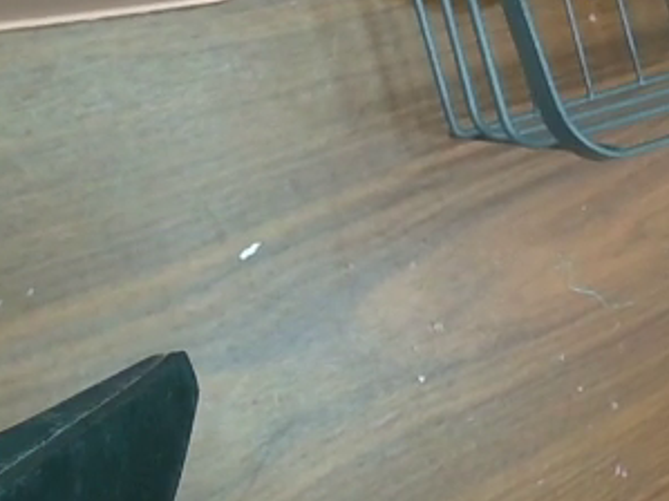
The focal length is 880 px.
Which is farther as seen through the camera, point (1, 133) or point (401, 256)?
point (401, 256)

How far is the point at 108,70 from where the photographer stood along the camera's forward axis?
0.31 metres

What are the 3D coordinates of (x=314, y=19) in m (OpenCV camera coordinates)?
(-0.007, -0.089, 0.339)

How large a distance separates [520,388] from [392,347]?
0.07 m

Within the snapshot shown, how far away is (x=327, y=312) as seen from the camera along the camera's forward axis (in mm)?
342

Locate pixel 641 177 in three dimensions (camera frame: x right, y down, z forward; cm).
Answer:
(14.7, -3.5, 40.2)

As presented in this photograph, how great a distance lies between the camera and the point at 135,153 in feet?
1.03

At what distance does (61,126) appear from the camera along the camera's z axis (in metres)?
0.31

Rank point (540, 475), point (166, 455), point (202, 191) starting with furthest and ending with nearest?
point (540, 475) → point (202, 191) → point (166, 455)

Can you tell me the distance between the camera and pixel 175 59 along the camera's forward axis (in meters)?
0.32

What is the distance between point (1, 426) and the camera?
0.985ft

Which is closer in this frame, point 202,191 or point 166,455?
point 166,455

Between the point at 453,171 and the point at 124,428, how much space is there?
0.836 ft

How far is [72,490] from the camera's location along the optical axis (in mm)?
112

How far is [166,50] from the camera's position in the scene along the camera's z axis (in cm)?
31.8

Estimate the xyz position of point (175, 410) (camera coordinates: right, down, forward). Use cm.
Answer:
(-2.4, 2.5, 14.6)

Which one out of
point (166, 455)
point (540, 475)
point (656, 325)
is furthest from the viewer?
point (656, 325)

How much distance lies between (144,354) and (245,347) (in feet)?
0.12

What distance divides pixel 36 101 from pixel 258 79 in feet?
0.25

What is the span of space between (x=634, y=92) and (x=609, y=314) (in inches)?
4.19

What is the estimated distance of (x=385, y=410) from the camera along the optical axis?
1.153 ft

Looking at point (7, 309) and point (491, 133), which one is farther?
point (491, 133)

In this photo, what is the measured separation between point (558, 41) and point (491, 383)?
0.510 ft
